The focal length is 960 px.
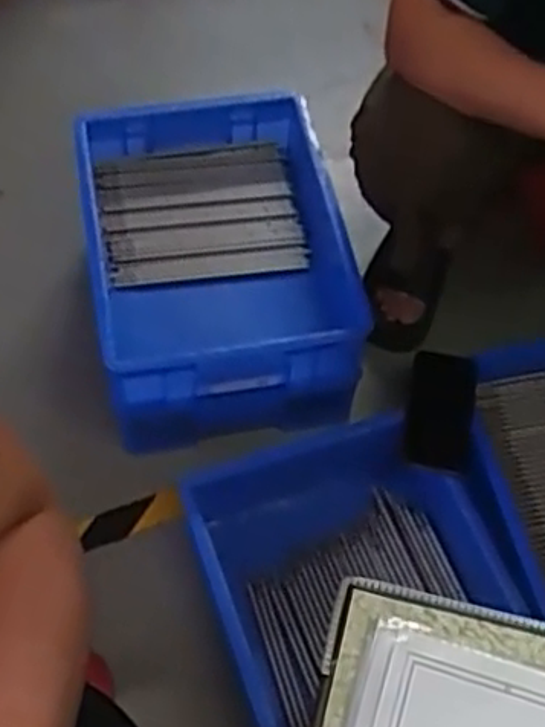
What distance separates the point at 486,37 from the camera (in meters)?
0.848

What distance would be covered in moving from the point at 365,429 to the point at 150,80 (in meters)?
0.610

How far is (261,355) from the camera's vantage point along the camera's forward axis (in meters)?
1.028

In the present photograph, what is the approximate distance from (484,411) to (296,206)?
1.109ft

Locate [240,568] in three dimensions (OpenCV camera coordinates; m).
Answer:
(-0.038, 0.241, 1.116)

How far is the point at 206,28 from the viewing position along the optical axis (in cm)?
137.5

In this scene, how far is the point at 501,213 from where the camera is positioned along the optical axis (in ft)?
4.209

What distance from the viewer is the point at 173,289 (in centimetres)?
112.9

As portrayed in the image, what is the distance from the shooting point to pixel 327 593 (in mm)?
1109

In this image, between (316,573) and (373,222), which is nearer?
(316,573)

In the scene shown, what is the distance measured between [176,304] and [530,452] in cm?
45.5

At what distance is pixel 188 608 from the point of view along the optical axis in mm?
1048

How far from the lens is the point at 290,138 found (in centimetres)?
119.1

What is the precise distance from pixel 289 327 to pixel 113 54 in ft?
1.789

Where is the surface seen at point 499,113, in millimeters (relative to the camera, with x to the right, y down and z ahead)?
(206, -226, 874)

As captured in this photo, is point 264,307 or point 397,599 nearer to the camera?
point 397,599

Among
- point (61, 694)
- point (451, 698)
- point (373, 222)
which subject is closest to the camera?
point (451, 698)

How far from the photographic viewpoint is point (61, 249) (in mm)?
1359

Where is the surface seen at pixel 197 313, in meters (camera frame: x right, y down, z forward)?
(-0.086, -0.057, 1.095)

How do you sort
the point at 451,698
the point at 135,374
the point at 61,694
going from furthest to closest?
the point at 135,374
the point at 61,694
the point at 451,698

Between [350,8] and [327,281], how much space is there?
55.7 cm

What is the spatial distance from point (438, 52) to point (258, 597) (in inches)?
24.36
